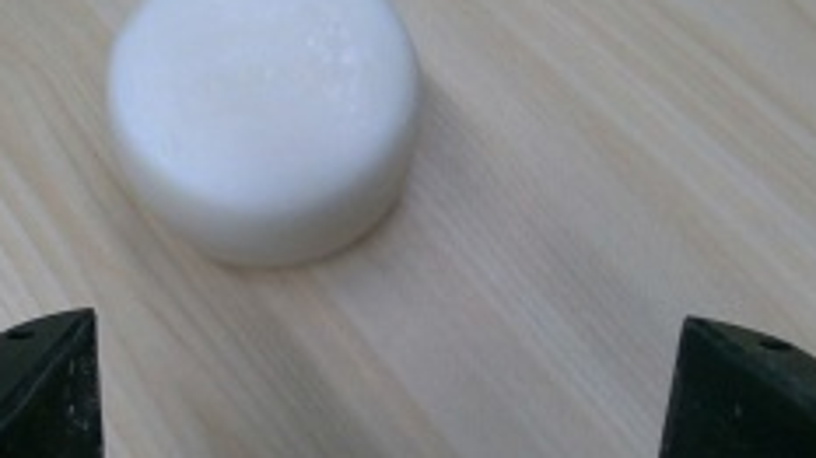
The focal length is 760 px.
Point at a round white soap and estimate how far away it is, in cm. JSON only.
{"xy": [264, 96], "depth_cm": 15.0}
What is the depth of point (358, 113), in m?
0.15
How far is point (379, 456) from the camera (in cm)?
16.6
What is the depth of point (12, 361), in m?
0.08
